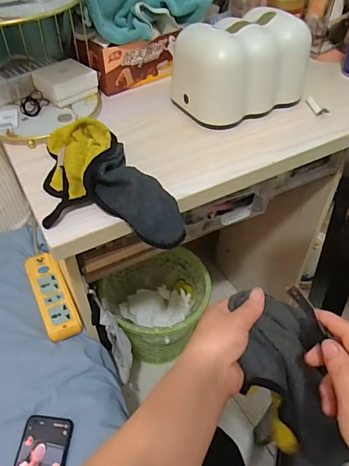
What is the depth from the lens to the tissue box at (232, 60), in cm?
57.0
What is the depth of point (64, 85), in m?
0.608
